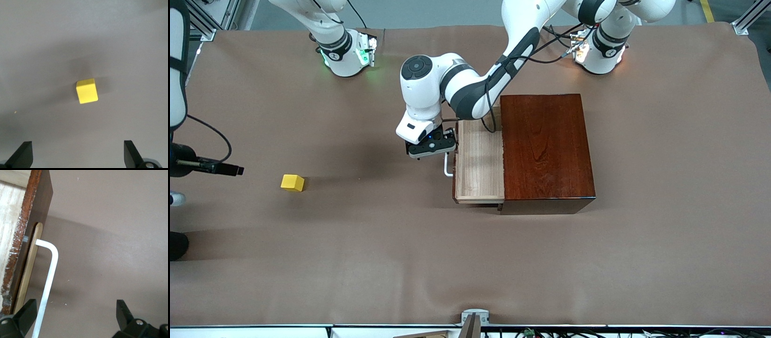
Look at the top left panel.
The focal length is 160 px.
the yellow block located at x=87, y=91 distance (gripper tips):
24.7cm
